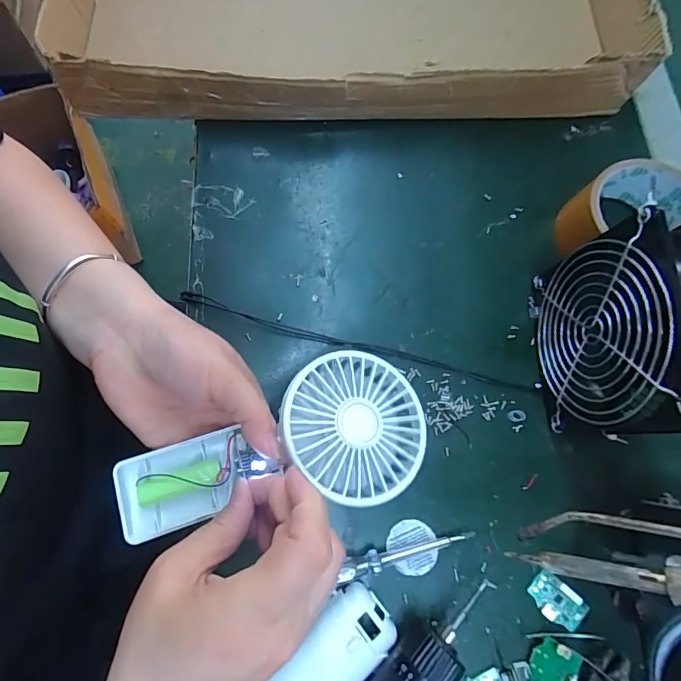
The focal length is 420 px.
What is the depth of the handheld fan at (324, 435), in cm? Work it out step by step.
Edges: (113, 471), (425, 419)
Real span: about 19.3 cm
Span in the image = sqrt((425 - 113)^2 + (471 - 419)^2) = 316 px
Distance from the camera = focal length * real span / span in the image = 420 * 19.3 / 316 = 25.7 cm
